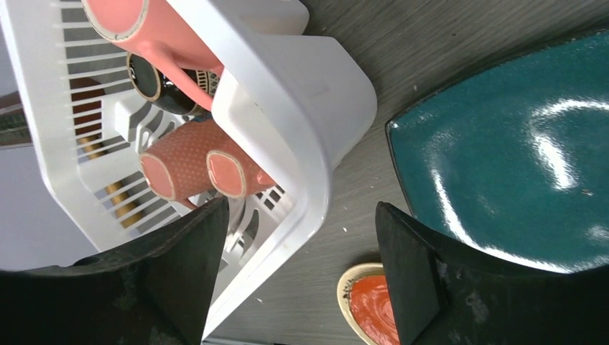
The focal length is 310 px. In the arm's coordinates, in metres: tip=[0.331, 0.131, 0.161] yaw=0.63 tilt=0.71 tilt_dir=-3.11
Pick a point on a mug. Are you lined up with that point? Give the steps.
Mug: pixel (142, 26)
Going straight down, the gripper lands at: (303, 206)
Offset right in the image ~ -0.116 m
Offset up in the image ~ 0.076 m
Image right, in the arm's axes = (cos(yaw), sin(yaw)) = (cos(0.63), sin(0.63)) = (0.808, 0.589)
Image up, in the arm's axes = (-sin(yaw), cos(yaw)) = (-0.589, 0.808)
Move = offset right * image right + offset up * image up = -0.116 * (0.808, 0.589) + 0.076 * (-0.589, 0.808) = (-0.138, -0.007) m
Goal = tip + move = (0.331, 0.131) + (-0.138, -0.007) = (0.193, 0.124) m
Length of the move = sqrt((-0.138)**2 + (-0.007)**2) = 0.138 m
Lined up (within 0.02 m)? 0.138 >= 0.02, so no
